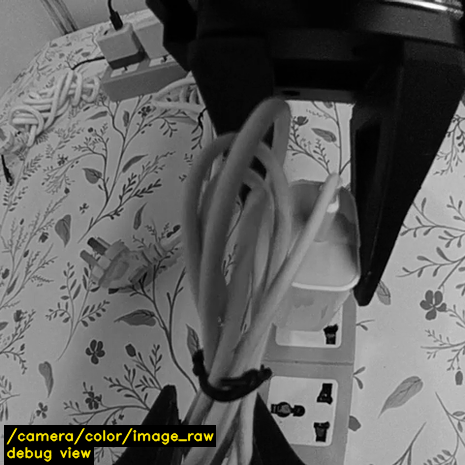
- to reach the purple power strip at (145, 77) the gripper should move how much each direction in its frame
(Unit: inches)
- left 2.8 in, up 3.8 in, forward 12.1 in
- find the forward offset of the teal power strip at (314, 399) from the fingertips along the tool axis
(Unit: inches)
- approximately 1.2 in
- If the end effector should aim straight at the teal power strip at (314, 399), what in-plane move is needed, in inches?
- right 2.0 in, down 1.9 in
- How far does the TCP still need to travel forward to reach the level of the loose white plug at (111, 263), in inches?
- approximately 4.8 in
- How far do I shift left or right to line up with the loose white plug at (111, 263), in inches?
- left 2.6 in
